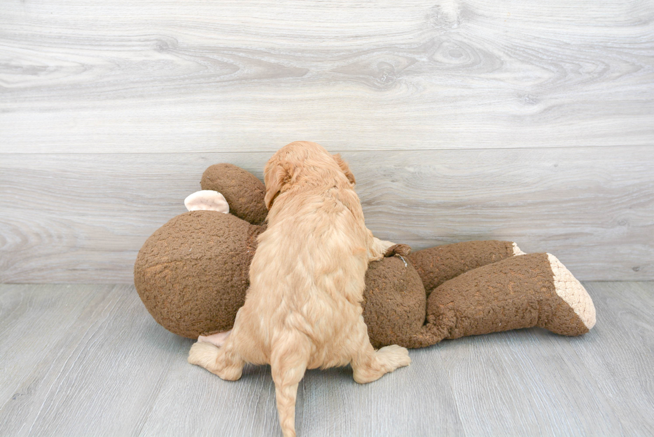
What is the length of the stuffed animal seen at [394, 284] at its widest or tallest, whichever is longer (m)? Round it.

I'd put the stuffed animal seen at [394, 284] at 0.54 meters.

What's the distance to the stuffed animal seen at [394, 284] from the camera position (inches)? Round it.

It's about 27 inches away.

